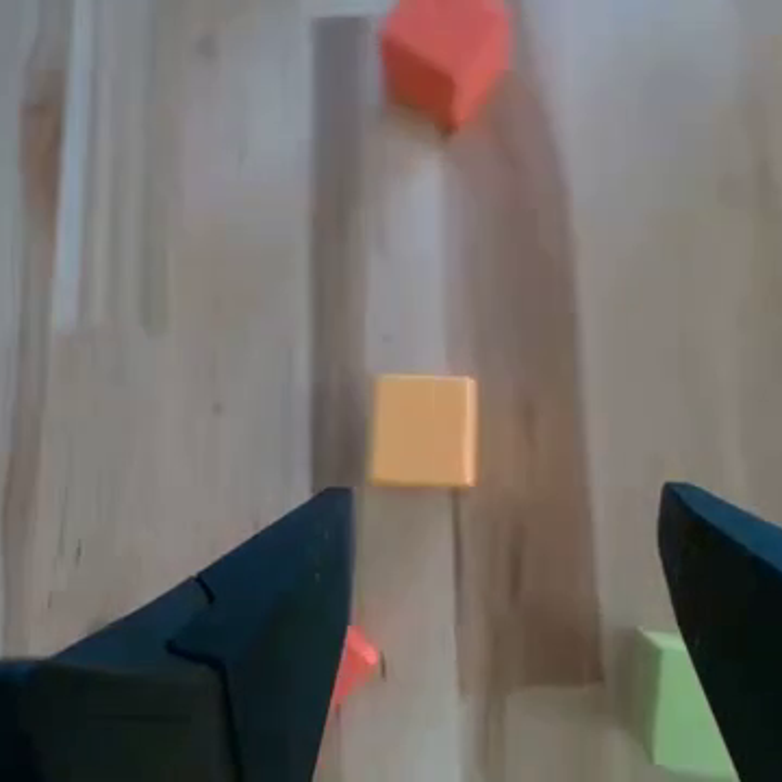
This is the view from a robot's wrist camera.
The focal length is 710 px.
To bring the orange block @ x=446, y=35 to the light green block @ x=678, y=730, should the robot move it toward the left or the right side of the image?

right

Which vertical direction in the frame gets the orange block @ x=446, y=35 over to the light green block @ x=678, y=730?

down

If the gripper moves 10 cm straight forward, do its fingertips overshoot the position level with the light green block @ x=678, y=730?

yes

